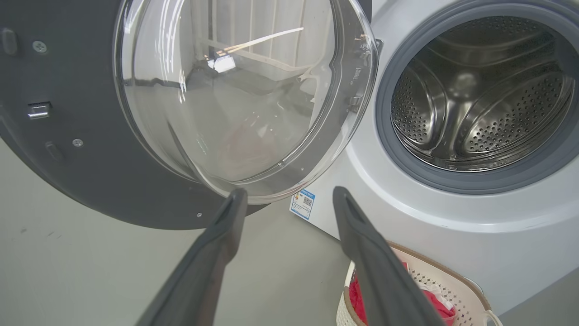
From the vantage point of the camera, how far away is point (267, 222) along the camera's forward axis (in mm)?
707

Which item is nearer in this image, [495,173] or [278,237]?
[495,173]

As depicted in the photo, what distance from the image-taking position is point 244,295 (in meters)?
0.51

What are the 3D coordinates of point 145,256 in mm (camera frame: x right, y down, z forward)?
(-360, 251, 548)

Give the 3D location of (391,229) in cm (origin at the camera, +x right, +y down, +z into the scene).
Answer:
(25.6, 18.3, 55.1)

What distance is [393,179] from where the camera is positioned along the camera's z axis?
1.705 ft

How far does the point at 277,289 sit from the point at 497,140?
0.73 meters

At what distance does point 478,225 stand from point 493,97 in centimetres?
37.4

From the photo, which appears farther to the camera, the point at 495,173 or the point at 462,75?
the point at 462,75

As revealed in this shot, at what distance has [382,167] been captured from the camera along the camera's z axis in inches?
20.61

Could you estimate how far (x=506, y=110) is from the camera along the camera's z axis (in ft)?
1.89

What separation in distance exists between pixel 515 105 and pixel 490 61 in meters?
0.14

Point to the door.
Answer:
[180, 90]

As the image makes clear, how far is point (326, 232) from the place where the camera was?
0.69 metres

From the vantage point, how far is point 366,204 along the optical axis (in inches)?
22.14

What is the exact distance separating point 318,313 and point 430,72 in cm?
71.2

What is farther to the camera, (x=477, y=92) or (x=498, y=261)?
(x=477, y=92)

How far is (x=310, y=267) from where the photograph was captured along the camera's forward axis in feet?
1.97
